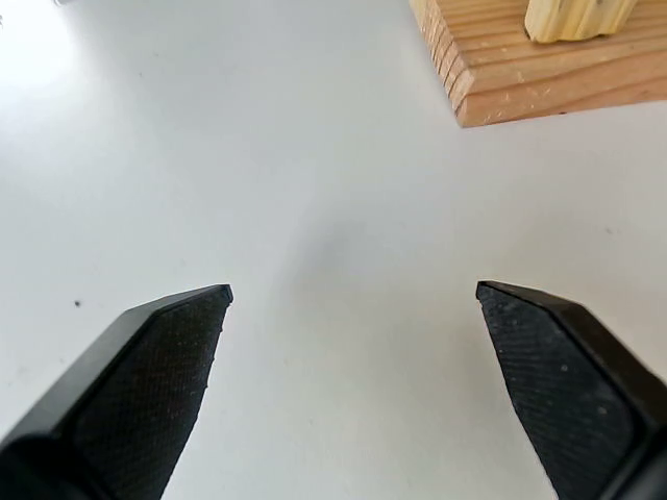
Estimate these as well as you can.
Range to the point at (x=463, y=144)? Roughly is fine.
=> 16 cm.
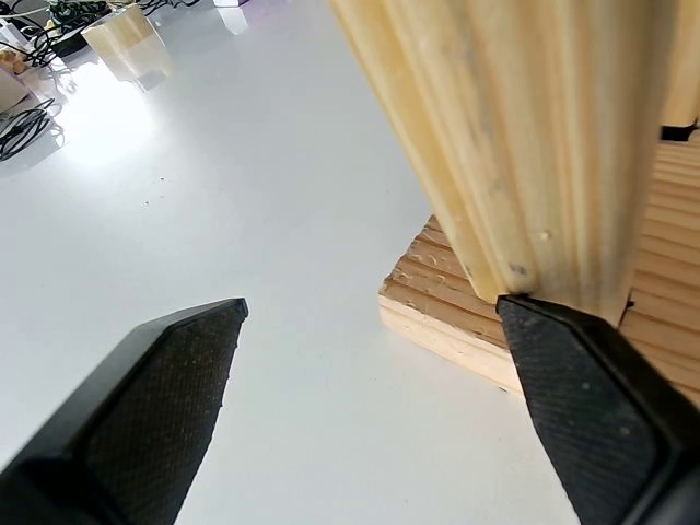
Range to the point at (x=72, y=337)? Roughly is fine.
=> 19 cm.
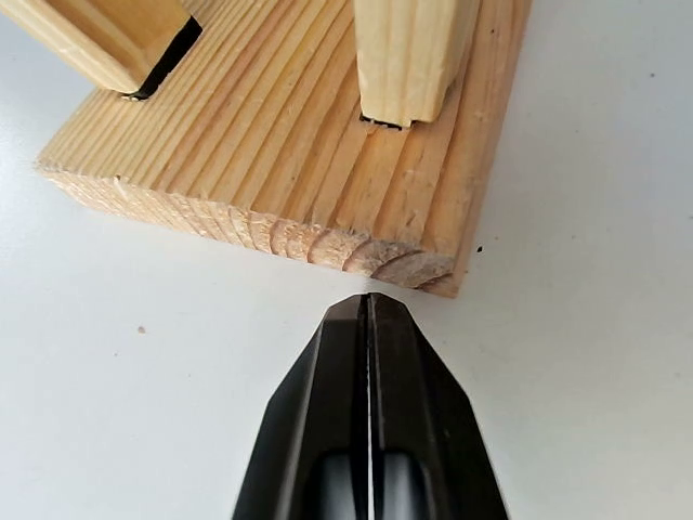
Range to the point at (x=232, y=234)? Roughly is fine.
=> 11 cm.
